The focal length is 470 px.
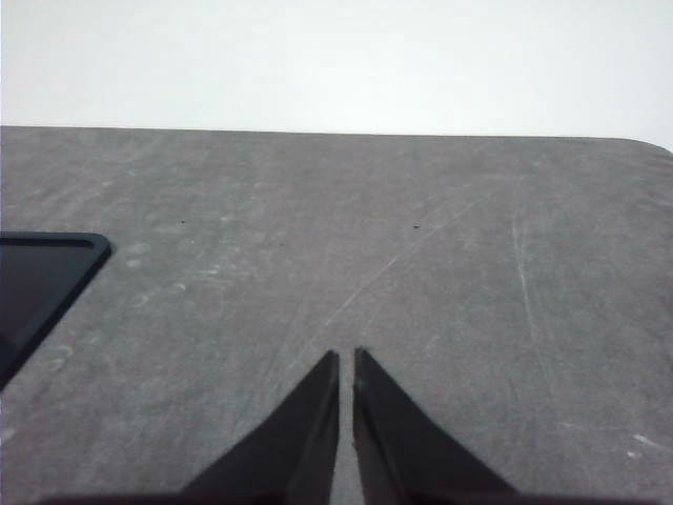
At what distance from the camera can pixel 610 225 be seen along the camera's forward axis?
1.556ft

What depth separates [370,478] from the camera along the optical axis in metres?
0.092

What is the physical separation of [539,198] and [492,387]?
303 millimetres

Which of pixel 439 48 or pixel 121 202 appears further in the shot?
pixel 439 48

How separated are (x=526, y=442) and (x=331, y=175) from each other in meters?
0.389

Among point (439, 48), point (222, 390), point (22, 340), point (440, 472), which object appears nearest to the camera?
point (440, 472)

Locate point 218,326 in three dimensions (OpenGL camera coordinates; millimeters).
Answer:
(-88, -52, -330)

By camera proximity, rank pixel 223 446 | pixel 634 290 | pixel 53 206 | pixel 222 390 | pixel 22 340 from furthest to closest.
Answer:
pixel 53 206 → pixel 634 290 → pixel 22 340 → pixel 222 390 → pixel 223 446

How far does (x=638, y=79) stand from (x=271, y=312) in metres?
0.640

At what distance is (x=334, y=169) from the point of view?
58.7 cm

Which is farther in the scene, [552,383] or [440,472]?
[552,383]

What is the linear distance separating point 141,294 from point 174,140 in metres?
0.366

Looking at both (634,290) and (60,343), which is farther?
(634,290)

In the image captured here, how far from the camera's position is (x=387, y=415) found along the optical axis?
8.9cm

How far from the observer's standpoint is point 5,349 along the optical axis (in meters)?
0.296

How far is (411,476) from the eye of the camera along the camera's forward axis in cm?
7.0

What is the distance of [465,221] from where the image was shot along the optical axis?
476mm

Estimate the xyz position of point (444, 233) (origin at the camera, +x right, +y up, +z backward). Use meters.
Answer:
(0.094, 0.017, -0.454)

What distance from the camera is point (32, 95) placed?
68.4cm

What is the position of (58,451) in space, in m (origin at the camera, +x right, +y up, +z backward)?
(-0.147, -0.103, -0.244)

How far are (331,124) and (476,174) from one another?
23.8 centimetres

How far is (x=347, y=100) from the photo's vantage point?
0.689m

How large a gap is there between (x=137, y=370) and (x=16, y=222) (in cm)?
26.1
